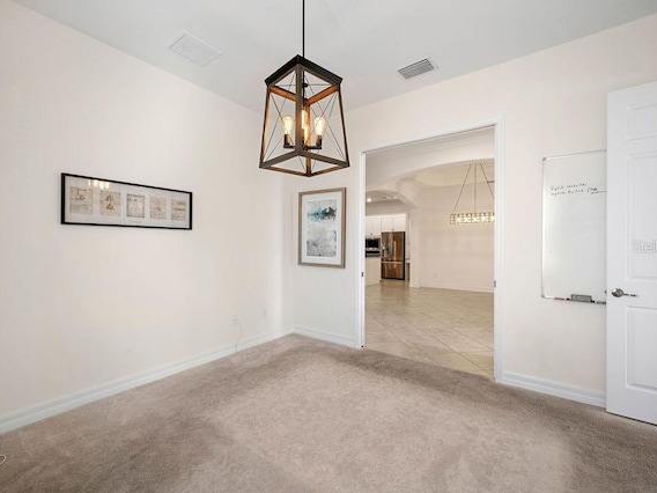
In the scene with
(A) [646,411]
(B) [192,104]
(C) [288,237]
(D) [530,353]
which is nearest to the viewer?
(A) [646,411]

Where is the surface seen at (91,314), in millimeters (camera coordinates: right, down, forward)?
(-2010, 575, 2502)

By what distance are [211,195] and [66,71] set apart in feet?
4.99

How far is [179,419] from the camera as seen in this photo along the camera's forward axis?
2214 millimetres

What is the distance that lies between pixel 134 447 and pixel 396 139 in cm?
366

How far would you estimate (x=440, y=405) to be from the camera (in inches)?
93.8

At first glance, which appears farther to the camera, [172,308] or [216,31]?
[172,308]

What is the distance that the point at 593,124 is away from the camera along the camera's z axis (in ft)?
7.98

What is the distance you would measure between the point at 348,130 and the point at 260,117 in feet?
3.92

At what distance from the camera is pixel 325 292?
13.4 ft

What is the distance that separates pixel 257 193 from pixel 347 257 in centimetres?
149

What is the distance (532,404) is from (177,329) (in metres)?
3.38

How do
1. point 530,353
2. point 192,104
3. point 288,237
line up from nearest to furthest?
point 530,353, point 192,104, point 288,237

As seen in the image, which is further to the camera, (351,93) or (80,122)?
(351,93)

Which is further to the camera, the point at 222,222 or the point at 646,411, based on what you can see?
the point at 222,222

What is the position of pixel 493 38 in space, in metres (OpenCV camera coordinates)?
(1.41, -1.78, 2.50)

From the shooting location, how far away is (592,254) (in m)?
2.47

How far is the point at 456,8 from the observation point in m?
2.18

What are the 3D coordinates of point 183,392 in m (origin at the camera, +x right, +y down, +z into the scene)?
(-1.30, 1.31, 2.62)

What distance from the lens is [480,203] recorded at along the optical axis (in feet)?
27.9

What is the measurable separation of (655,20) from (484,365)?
3299 mm

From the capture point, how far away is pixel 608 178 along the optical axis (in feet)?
7.47

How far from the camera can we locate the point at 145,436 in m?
2.01
